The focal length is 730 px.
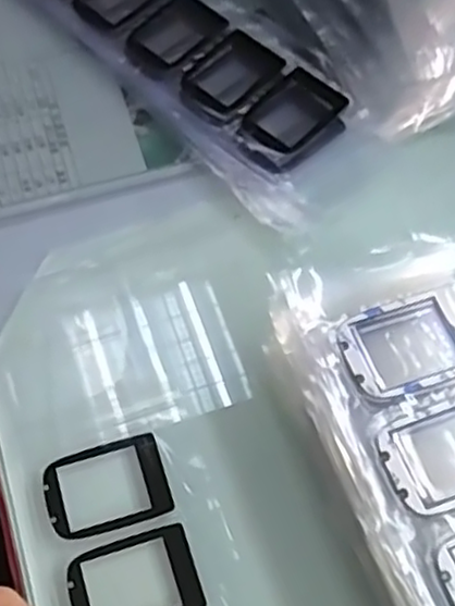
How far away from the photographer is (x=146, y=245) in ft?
1.19

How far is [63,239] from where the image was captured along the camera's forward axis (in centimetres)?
35.9

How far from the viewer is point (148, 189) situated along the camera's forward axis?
0.38 m

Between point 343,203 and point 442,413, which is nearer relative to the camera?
point 442,413

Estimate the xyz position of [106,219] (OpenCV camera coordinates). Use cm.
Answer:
(-6.1, -4.2, 36.6)

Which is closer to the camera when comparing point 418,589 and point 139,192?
point 418,589

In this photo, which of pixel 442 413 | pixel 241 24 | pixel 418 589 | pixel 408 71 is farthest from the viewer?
pixel 241 24

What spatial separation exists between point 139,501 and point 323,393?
3.61 inches

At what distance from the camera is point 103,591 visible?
0.29 metres

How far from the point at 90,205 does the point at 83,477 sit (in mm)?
140

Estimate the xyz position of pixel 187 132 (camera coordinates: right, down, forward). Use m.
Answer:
(-0.022, -0.089, 0.386)

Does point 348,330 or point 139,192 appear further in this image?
point 139,192

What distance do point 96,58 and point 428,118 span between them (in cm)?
18.1

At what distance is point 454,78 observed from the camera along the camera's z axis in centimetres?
38.8

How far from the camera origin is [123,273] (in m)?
0.35

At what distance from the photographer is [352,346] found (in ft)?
0.92

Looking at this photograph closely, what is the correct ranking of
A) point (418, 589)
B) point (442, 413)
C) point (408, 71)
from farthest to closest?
point (408, 71), point (442, 413), point (418, 589)

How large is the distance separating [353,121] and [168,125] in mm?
96

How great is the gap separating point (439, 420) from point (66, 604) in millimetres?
161

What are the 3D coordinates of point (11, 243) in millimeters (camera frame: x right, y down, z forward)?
(-107, -29, 357)

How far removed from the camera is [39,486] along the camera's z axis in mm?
302

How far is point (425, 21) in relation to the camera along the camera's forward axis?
13.59 inches
